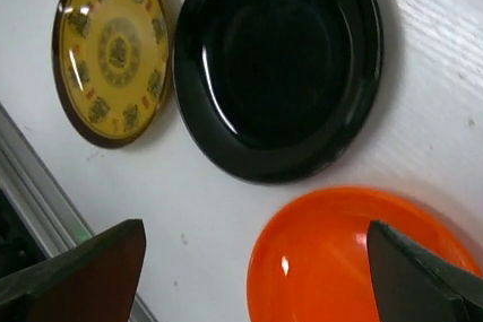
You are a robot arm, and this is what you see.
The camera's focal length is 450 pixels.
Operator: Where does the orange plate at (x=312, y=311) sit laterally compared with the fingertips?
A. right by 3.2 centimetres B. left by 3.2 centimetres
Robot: A
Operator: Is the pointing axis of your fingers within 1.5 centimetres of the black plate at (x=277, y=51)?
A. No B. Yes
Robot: A
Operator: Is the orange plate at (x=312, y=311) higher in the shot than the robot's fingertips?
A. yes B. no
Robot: B
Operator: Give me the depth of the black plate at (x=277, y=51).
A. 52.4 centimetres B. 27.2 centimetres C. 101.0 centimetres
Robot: B
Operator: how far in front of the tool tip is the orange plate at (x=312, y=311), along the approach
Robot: 3.2 centimetres.
